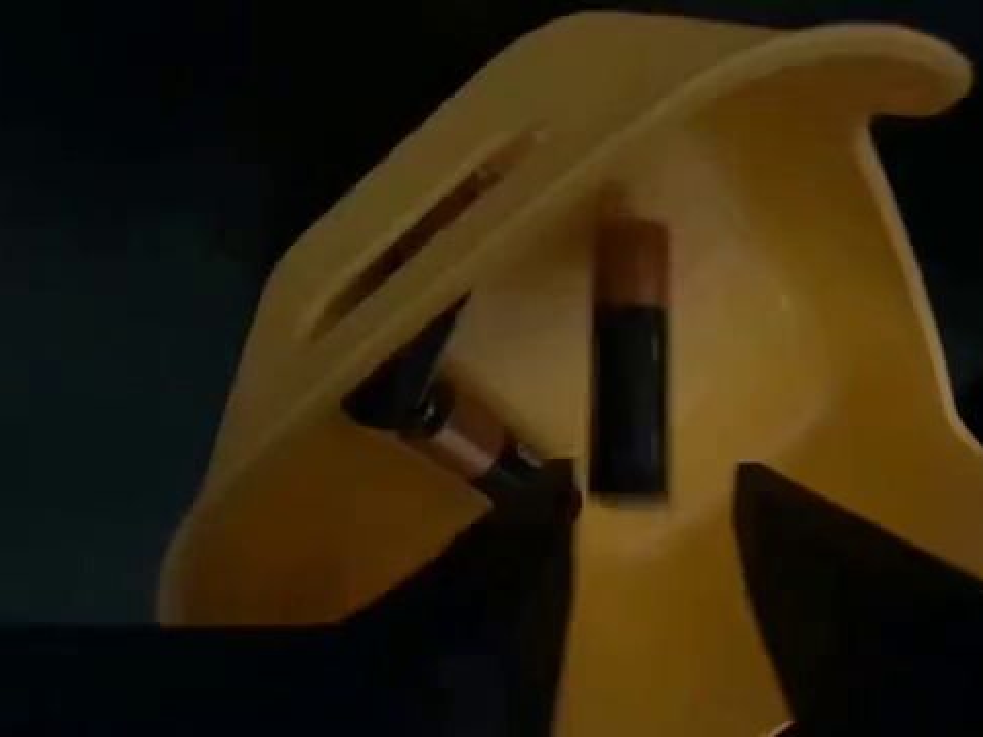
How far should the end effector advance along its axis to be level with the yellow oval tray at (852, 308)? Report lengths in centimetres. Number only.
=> 3.9
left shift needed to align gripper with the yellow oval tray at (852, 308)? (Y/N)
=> N
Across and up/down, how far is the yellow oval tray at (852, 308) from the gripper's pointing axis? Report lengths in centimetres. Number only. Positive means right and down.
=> (4.5, -2.1)
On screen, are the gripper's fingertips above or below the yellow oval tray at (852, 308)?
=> below
